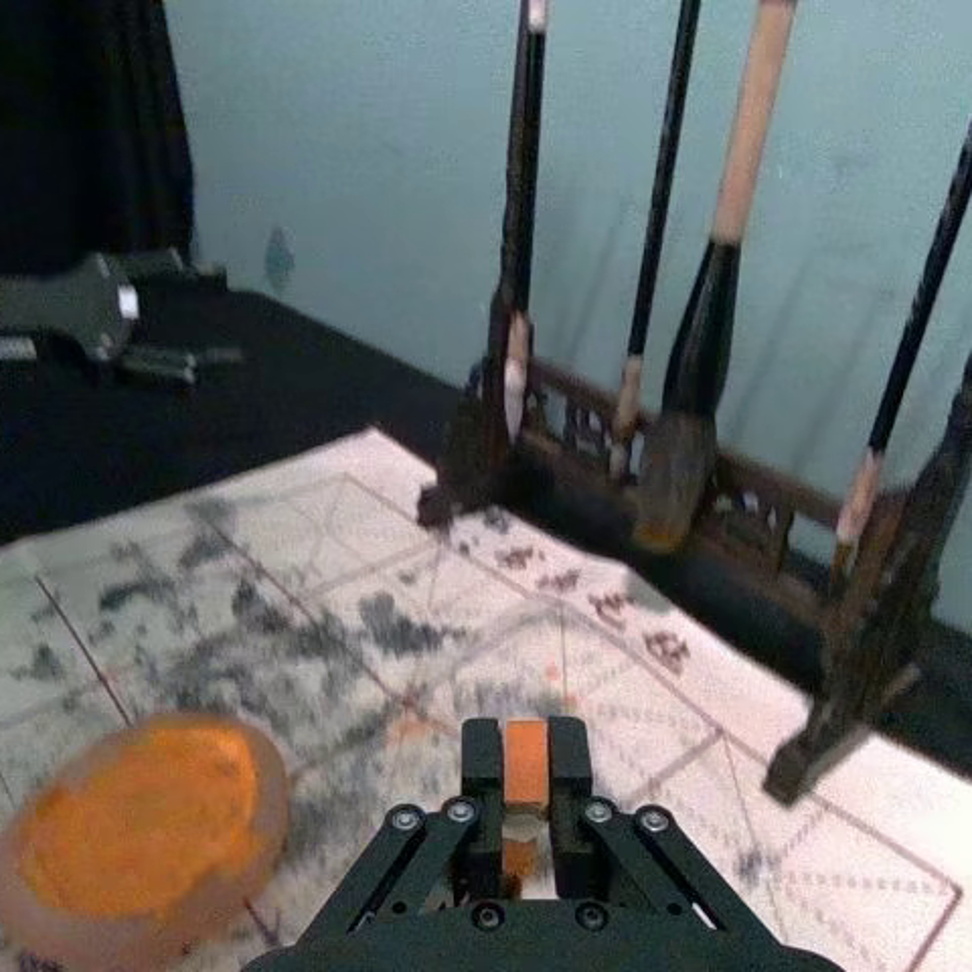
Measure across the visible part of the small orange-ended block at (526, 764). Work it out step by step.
Physical span ≈ 1.6 cm
Edges: (526, 721), (526, 811)
Span in pixels = 811 - 721 = 90 px
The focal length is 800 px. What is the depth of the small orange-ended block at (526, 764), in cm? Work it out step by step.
Distance from the camera = focal length × physical span / span in pixels = 800 × 1.6 / 90 = 14.2 cm
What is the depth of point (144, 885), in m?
0.251
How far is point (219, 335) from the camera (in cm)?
76.2
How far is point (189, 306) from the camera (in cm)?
82.9
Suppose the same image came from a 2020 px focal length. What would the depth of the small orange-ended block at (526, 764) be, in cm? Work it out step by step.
Distance from the camera = focal length × physical span / span in pixels = 2020 × 1.6 / 90 = 35.9 cm
